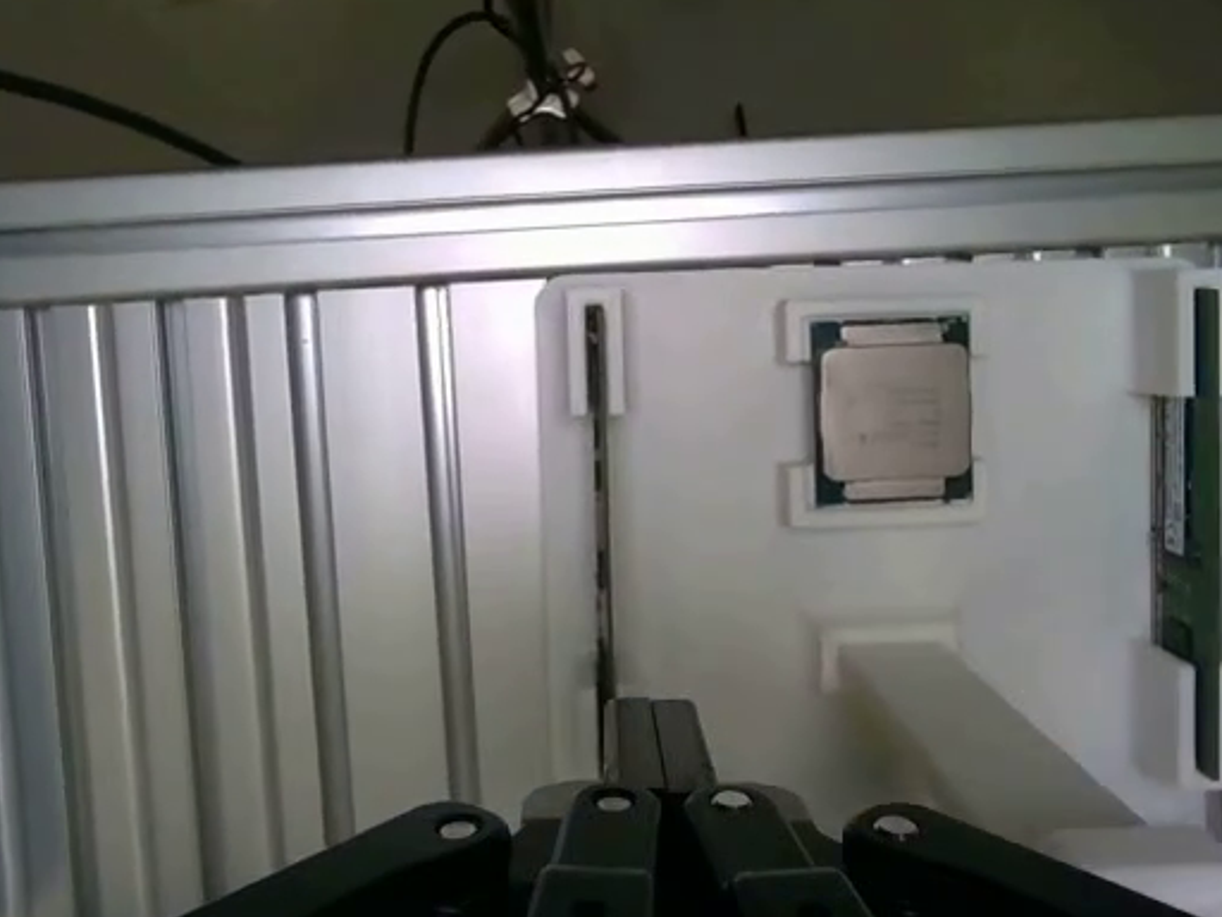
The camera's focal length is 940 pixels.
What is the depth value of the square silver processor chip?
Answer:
26.2 cm
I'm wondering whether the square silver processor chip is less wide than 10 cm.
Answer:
yes
